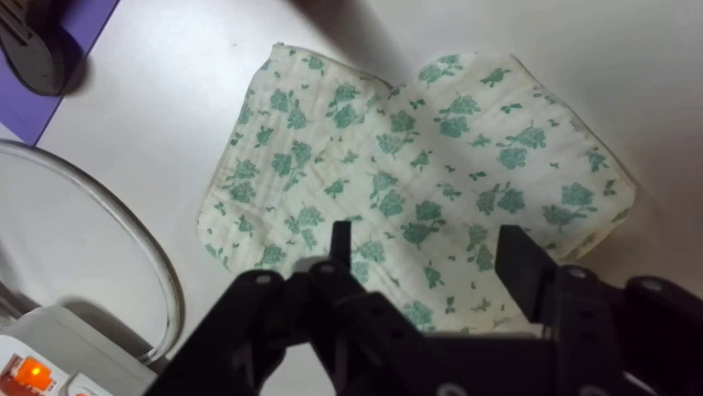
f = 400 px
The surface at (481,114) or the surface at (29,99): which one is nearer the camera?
surface at (481,114)

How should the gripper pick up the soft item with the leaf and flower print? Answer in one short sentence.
Pinch a raised fold or an edge of the fabric gently and lift it slowly.

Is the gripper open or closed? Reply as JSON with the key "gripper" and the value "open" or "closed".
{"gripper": "open"}

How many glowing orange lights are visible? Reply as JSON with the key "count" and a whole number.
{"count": 1}

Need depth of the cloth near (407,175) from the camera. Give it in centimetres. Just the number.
22.6

